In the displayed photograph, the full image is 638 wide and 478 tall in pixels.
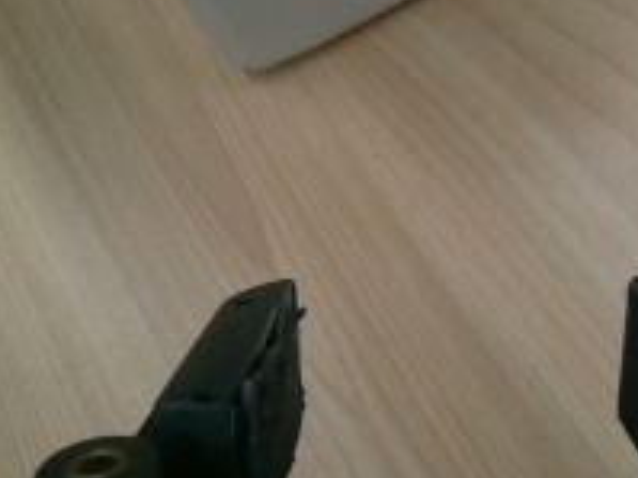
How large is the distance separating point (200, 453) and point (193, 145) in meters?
0.17

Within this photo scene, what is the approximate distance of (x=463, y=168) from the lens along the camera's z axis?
0.20 m

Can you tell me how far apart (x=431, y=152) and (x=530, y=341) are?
6.4cm

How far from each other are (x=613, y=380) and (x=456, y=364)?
41 mm

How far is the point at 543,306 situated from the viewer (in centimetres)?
18.2

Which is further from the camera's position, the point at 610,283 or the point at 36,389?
the point at 36,389

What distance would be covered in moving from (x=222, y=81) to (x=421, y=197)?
7.8cm

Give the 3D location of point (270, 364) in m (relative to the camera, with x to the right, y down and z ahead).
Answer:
(-0.006, 0.015, 0.085)

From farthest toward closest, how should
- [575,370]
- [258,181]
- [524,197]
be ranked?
1. [258,181]
2. [524,197]
3. [575,370]

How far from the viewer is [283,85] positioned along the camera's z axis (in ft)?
0.75

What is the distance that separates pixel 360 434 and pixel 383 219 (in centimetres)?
6.2

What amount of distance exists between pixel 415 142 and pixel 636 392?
5.07 inches

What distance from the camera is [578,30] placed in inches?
8.20

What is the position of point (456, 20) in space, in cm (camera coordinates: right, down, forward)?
(4.4, -6.8, 22.0)

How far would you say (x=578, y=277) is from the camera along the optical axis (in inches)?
7.18

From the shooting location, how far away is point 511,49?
0.695ft

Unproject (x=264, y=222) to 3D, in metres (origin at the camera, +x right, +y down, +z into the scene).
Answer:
(-0.015, -0.005, 0.212)

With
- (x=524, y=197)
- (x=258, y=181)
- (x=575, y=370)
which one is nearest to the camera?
(x=575, y=370)

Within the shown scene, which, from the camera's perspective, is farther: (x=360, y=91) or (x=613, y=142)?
(x=360, y=91)

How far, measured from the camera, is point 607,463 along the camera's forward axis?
16.4 centimetres

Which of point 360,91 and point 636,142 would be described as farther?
point 360,91

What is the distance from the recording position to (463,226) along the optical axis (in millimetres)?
196

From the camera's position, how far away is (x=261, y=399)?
0.08 m
